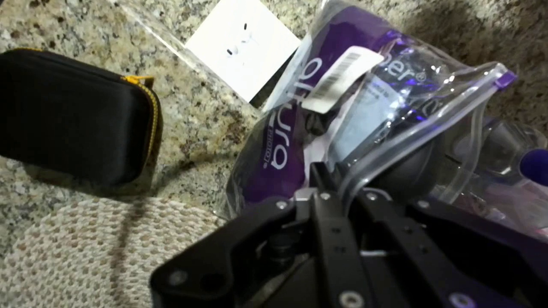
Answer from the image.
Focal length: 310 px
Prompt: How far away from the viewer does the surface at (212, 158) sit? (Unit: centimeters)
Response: 33 centimeters

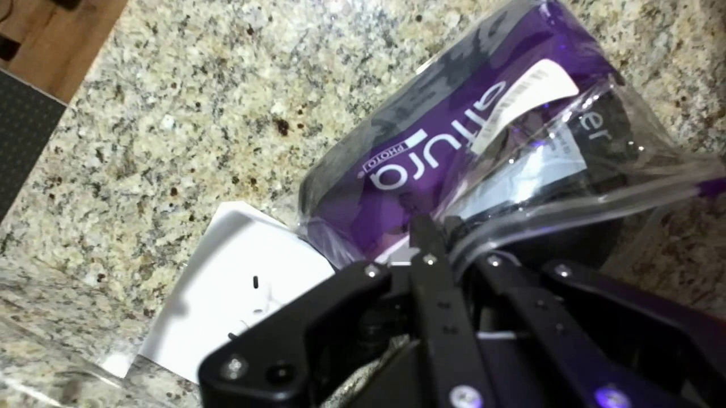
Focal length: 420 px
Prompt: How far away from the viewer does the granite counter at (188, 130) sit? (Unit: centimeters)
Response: 28 centimeters

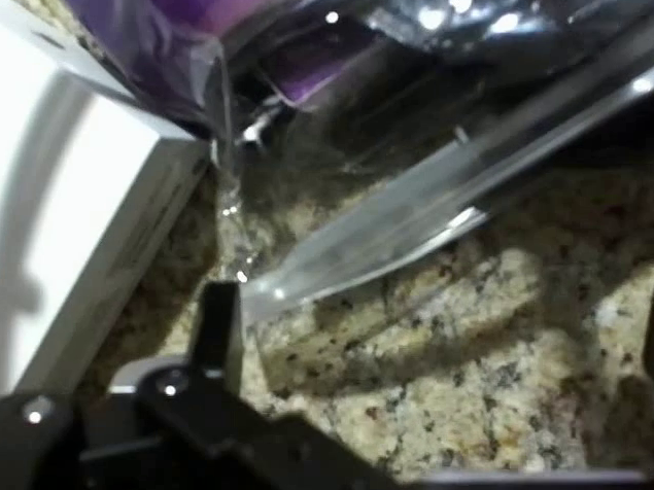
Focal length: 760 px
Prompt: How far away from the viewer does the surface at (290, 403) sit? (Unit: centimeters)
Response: 22 centimeters

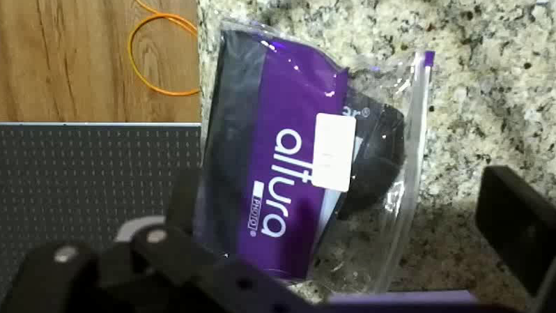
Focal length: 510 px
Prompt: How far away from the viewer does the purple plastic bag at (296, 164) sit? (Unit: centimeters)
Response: 35 centimeters

